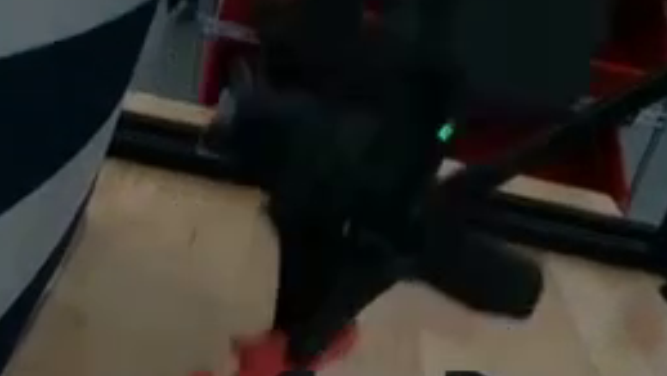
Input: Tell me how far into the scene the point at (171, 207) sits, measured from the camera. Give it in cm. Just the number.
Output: 66.8
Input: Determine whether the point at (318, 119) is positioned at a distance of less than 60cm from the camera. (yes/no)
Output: yes
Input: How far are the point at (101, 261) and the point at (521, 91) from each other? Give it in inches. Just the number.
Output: 14.0
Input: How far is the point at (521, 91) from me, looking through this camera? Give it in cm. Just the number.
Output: 31.0
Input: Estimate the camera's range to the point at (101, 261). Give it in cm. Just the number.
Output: 56.8
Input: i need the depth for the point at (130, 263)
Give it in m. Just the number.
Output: 0.573
